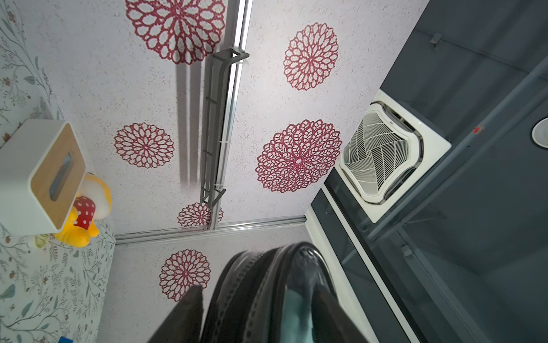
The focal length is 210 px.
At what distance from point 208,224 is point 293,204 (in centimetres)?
42.7

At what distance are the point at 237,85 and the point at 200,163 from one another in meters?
0.327

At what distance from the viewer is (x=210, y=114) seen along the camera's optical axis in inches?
21.12

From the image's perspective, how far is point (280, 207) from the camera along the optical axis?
106.3cm

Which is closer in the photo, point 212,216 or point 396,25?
point 396,25

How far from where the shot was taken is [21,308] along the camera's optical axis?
32.3 cm

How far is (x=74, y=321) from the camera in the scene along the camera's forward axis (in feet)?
1.574

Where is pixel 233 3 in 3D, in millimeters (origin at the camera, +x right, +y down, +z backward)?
(-92, -353, -473)

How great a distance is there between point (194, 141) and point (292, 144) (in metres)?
0.352

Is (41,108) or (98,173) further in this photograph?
(98,173)

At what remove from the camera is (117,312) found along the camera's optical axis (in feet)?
2.302

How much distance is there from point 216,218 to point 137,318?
42.6cm

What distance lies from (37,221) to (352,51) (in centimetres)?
78.7

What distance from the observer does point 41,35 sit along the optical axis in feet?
1.275

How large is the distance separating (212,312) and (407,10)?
0.790 metres

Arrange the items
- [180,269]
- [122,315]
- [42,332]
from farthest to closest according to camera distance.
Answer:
[180,269] → [122,315] → [42,332]

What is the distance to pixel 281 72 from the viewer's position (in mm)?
601

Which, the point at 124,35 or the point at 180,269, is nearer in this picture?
the point at 124,35

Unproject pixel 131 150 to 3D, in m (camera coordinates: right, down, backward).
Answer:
(-0.452, -0.062, -0.638)

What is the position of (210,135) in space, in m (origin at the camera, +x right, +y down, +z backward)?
(-0.188, -0.098, -0.603)

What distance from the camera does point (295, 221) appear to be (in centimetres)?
115.0

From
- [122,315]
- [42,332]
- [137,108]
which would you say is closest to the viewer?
[42,332]

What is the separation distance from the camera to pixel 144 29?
0.456 meters
